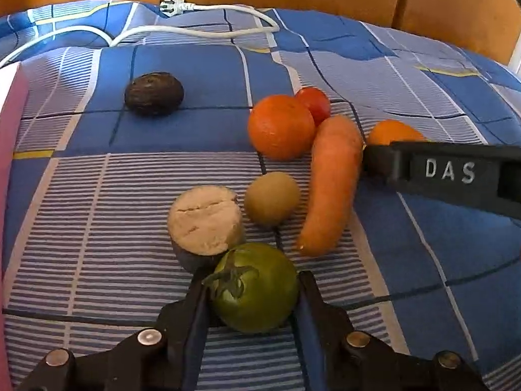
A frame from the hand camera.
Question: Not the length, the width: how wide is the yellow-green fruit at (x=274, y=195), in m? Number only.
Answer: 0.028

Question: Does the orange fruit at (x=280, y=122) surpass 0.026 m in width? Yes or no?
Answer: Yes.

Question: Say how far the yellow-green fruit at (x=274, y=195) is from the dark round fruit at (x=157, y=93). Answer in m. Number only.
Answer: 0.118

